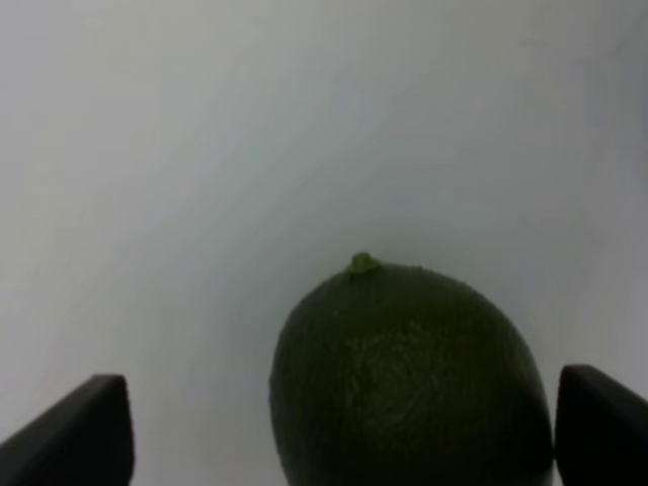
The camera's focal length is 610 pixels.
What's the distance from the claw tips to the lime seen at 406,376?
2.1 centimetres.
